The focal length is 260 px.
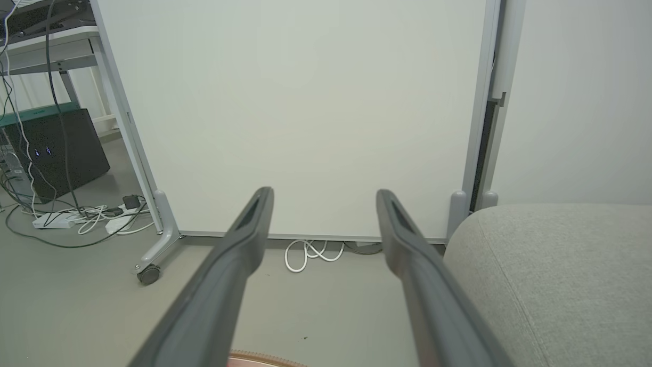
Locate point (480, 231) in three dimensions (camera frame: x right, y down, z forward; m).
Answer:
(0.246, 0.076, 0.412)

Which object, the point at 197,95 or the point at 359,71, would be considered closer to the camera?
the point at 359,71

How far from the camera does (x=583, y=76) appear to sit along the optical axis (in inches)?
21.61

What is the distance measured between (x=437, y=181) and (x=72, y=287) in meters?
1.192

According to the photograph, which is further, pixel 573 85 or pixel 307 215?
pixel 307 215

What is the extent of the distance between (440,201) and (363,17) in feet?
1.682

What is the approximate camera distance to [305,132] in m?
0.714

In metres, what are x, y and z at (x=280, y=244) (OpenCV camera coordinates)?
(-0.168, 0.221, 0.955)

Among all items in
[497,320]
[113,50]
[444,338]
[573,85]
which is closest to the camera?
[444,338]

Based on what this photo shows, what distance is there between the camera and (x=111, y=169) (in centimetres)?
191.3

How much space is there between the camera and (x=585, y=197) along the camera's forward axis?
0.662m

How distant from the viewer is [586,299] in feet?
0.820

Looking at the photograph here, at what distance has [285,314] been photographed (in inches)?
26.86

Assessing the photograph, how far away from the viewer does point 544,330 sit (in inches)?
9.54

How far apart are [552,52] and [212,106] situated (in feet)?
2.729

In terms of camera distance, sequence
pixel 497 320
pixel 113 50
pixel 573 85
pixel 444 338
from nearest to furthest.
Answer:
pixel 444 338 → pixel 497 320 → pixel 573 85 → pixel 113 50

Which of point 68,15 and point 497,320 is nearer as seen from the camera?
point 497,320

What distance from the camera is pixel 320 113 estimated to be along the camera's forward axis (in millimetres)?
686

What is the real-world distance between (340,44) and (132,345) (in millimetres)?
883

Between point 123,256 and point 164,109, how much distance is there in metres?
0.603

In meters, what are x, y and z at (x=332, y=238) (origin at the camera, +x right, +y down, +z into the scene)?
(0.020, 0.178, 0.852)

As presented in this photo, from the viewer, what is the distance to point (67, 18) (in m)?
0.787

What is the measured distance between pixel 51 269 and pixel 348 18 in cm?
130.5
